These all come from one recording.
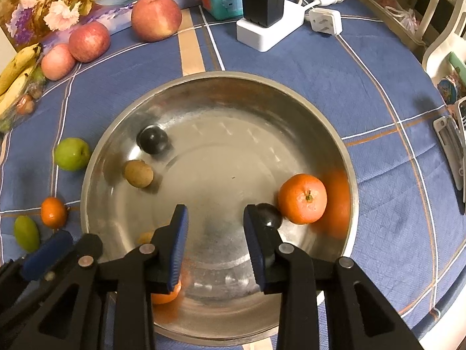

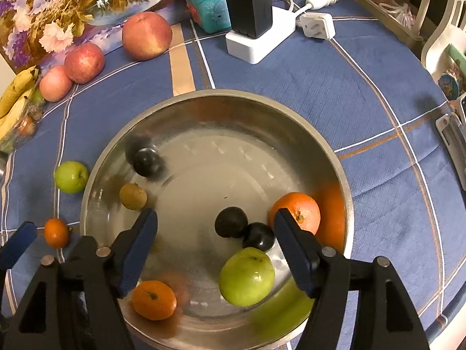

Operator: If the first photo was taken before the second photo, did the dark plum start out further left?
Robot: yes
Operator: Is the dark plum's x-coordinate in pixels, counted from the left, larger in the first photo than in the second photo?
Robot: no
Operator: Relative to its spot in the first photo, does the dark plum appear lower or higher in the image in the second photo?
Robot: lower
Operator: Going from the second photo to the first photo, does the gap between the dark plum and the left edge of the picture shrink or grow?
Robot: shrink
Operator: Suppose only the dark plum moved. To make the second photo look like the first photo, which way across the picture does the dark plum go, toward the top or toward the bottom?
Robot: toward the top
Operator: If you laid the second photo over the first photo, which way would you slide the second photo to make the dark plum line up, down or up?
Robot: up
